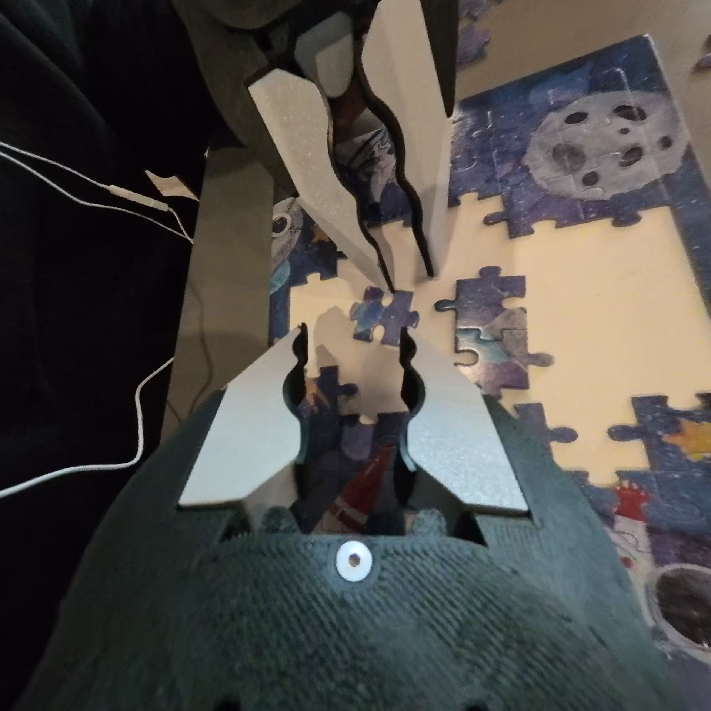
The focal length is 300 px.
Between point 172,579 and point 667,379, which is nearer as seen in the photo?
point 172,579

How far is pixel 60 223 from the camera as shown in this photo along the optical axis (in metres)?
0.177

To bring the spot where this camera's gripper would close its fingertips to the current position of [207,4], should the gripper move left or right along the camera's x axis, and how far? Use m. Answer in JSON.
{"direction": "left", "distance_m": 0.050}

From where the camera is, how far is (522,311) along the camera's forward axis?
140 millimetres

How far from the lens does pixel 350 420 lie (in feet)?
0.510

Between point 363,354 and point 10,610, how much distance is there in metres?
0.225

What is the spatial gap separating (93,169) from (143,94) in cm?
7.7

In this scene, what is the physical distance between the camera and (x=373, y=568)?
4.9 cm

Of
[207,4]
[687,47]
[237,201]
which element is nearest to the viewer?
[207,4]

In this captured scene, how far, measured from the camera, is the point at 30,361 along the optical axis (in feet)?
0.514

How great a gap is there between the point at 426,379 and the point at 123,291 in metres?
0.211

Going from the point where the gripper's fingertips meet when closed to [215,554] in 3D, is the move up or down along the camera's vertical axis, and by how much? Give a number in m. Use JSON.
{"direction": "down", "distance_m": 0.048}

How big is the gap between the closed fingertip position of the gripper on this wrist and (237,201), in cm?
15.0

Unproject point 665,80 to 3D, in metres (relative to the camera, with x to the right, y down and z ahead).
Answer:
(0.148, -0.131, 0.142)

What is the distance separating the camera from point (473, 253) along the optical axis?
0.507ft

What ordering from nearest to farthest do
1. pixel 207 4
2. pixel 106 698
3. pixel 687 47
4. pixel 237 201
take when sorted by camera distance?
1. pixel 106 698
2. pixel 207 4
3. pixel 687 47
4. pixel 237 201

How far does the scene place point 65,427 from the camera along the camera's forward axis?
166mm

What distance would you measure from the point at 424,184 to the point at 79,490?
24.1 centimetres

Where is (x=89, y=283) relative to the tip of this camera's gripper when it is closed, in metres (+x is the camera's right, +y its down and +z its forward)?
(-0.166, -0.031, 0.033)

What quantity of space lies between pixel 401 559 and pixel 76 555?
0.737 ft

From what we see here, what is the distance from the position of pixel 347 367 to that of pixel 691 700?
167 millimetres

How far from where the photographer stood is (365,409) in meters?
0.154

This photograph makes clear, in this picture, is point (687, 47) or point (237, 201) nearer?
point (687, 47)

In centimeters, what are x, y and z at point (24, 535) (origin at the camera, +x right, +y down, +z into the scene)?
(-16.9, 9.2, 15.3)

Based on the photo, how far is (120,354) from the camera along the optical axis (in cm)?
19.1

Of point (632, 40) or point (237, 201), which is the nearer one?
point (632, 40)

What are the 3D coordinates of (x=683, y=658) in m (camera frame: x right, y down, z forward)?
(0.109, 0.100, 0.099)
